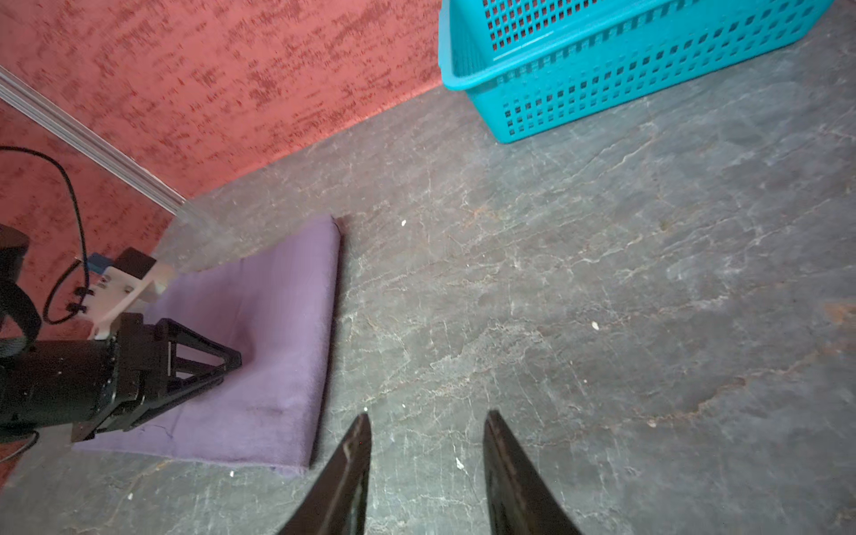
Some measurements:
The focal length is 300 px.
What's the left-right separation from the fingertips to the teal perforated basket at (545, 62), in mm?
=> 110 mm right.
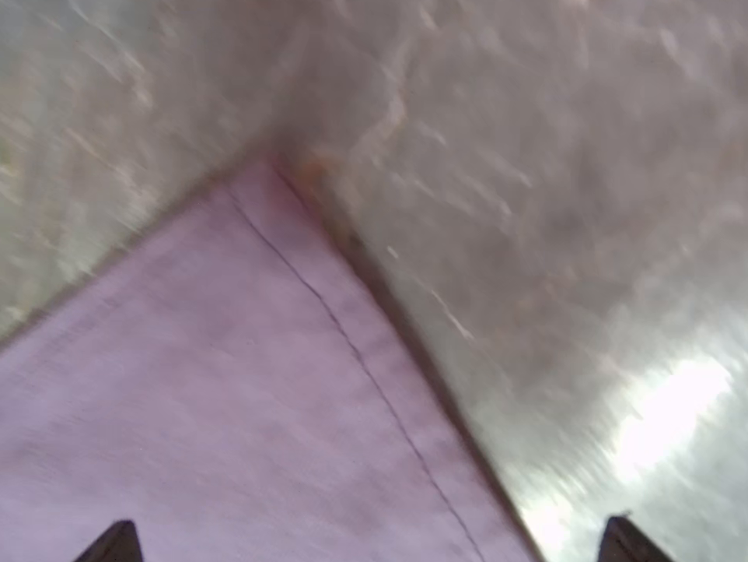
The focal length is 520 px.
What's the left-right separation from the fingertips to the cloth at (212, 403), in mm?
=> 47 mm left.
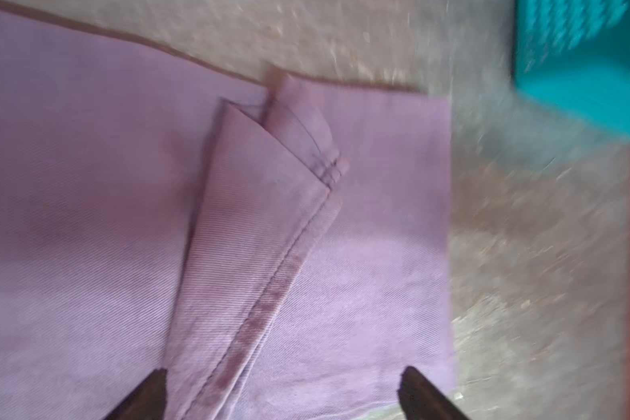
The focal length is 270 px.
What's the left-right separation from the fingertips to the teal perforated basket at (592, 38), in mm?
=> 269 mm right.
